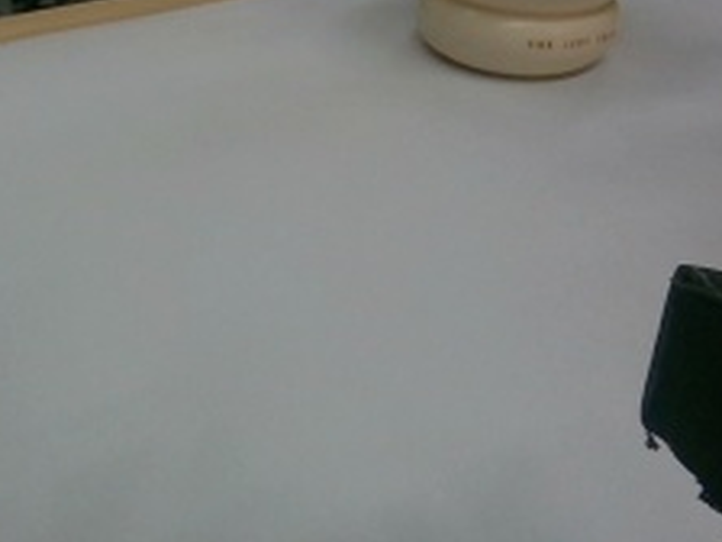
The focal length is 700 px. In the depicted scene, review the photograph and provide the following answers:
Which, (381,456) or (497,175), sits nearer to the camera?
(381,456)

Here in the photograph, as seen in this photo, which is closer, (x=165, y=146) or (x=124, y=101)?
(x=165, y=146)

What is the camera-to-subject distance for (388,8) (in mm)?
436

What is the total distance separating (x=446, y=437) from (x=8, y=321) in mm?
136

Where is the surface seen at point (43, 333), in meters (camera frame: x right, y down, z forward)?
(-0.098, 0.020, 0.203)

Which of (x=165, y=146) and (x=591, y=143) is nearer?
(x=165, y=146)

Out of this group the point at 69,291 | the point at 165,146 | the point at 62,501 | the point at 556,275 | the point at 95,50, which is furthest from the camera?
the point at 95,50

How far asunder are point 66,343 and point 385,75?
0.226 m

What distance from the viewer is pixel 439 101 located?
344 mm

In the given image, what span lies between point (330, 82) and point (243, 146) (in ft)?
0.250

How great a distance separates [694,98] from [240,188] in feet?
0.760

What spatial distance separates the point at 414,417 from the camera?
19.8 cm

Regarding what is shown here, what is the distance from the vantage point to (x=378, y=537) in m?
0.169

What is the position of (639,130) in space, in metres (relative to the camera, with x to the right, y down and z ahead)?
(0.122, -0.063, 0.338)

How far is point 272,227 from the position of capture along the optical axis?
256 millimetres

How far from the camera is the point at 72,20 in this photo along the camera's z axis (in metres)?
0.433

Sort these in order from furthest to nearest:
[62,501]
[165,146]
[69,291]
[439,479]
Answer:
[165,146] > [69,291] > [439,479] > [62,501]

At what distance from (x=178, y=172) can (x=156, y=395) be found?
11.6cm

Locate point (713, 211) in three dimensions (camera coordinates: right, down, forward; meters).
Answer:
(0.131, -0.023, 0.292)

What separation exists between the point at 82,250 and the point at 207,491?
0.354 feet

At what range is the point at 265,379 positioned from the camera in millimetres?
202

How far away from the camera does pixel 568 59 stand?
0.360 metres

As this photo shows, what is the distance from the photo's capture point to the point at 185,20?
0.402 m
